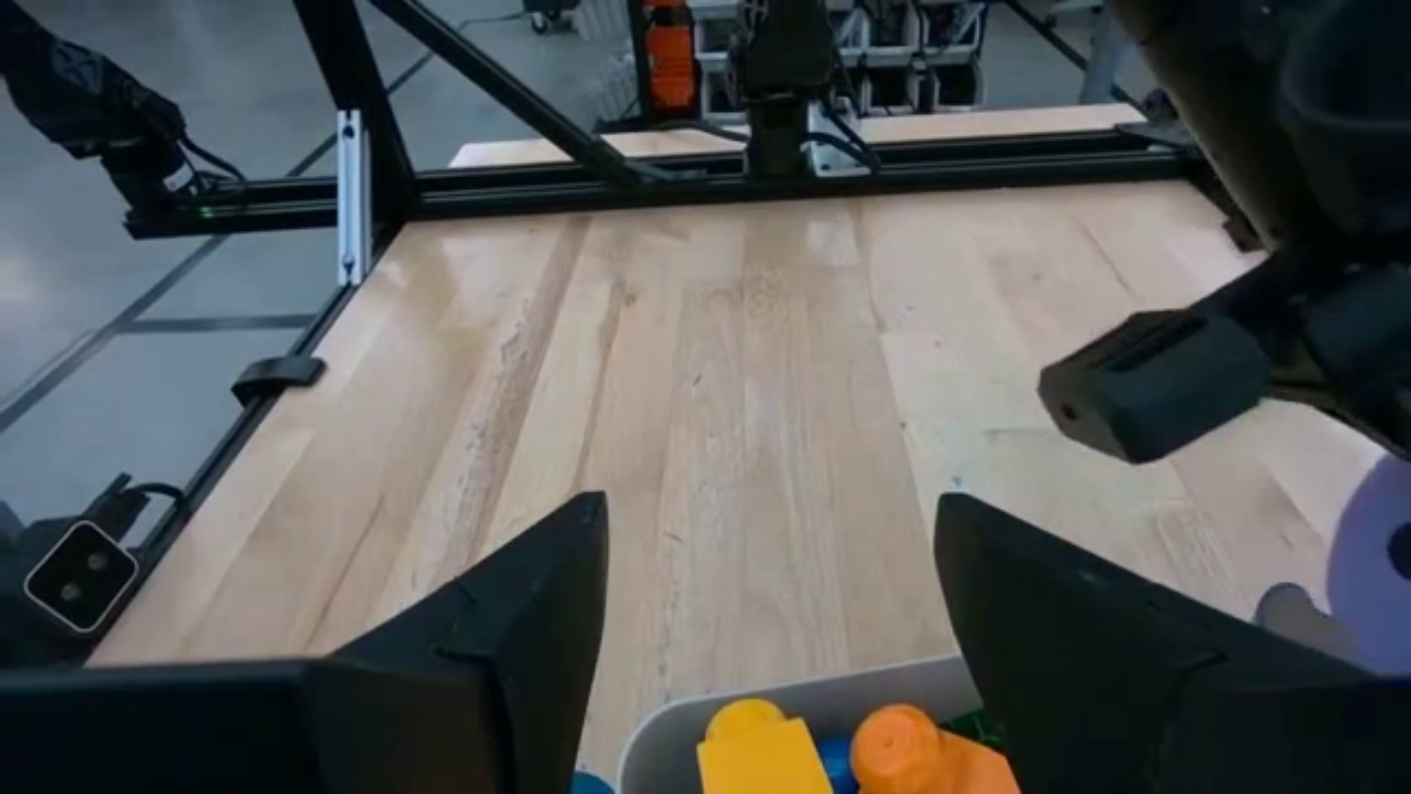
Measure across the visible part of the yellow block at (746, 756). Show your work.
Physical size ~ 3.2 cm
Opposite edges: (697, 756), (816, 756)
Apparent size = 816 - 697 = 119 px
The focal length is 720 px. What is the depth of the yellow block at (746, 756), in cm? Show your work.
Depth = focal length * physical size / apparent size = 720 * 3.2 / 119 = 19.4 cm
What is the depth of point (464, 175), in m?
0.689
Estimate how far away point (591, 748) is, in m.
0.293
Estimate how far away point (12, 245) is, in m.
2.596
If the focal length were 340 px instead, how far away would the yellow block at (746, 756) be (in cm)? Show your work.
Depth = focal length * physical size / apparent size = 340 * 3.2 / 119 = 9.1 cm
